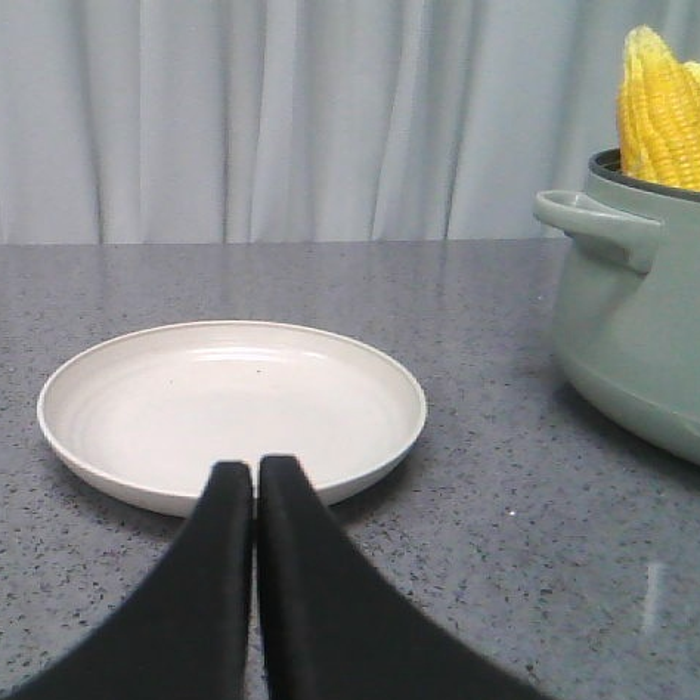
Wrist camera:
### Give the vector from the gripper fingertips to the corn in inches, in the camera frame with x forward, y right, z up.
[9.9, 8.3, 4.8]

